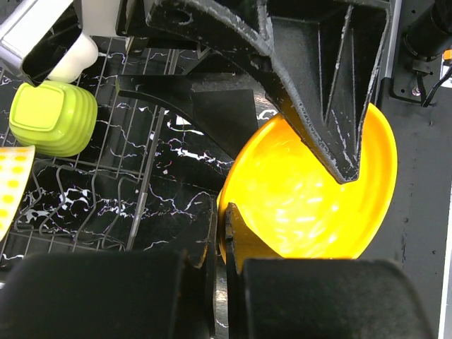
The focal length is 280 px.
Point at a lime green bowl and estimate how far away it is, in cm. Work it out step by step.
Location: (53, 116)
Endpoints: (44, 154), (60, 82)
Size in the image = √((60 - 44)² + (154 - 82)²) = 74 px
Actual size ≈ 9.7 cm
Distance from the camera = focal length · actual size / size in the image = 280 · 9.7 / 74 = 36.7 cm
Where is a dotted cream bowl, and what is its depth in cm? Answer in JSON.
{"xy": [10, 183], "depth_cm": 28.7}
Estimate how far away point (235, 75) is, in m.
0.211
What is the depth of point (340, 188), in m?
0.179
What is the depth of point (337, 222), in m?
0.178
